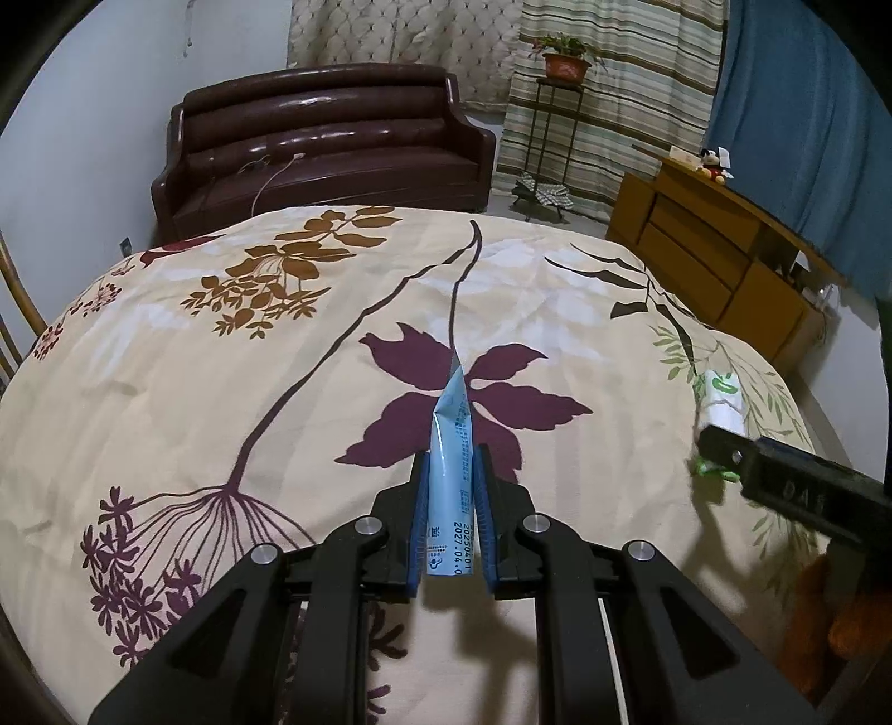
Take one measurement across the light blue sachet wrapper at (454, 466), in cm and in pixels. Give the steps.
True size ≈ 1.4 cm
Edge pixels: (429, 466), (471, 466)
Size in the image = 471 − 429 = 42 px
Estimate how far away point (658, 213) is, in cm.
142.3
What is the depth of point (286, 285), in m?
0.233
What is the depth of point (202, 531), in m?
0.108
